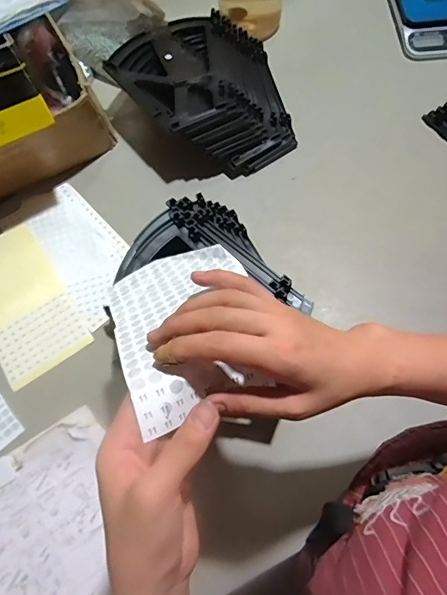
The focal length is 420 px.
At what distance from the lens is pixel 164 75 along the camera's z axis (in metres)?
0.686

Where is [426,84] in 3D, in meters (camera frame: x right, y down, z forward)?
(0.355, -0.374, 0.715)

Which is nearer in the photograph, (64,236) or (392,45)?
(64,236)

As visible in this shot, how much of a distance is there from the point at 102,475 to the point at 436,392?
0.846 feet

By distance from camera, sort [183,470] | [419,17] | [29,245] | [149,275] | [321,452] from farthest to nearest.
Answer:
[419,17] → [29,245] → [321,452] → [149,275] → [183,470]

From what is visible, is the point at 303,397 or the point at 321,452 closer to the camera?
the point at 303,397

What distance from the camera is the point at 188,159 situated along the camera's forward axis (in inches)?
26.64

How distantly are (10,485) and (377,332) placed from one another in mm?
479

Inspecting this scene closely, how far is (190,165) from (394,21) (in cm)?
53.4

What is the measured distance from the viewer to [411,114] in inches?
27.81

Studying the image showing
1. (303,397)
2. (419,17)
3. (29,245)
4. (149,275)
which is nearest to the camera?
(303,397)

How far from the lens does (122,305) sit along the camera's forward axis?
0.413m

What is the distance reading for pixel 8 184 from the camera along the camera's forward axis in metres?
0.700

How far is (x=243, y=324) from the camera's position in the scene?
295 mm

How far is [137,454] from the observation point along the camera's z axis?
0.913 feet

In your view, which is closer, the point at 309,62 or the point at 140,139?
the point at 140,139

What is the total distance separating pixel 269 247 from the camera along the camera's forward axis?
63.5cm

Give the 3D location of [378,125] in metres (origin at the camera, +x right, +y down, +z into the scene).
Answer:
(0.271, -0.300, 0.719)

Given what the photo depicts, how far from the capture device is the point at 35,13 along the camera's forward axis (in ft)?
1.931

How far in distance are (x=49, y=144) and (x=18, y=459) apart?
0.468 meters

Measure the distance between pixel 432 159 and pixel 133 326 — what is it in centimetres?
58.1

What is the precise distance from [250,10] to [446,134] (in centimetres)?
50.5

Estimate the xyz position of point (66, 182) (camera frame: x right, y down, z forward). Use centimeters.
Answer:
(-26.1, -19.4, 72.2)
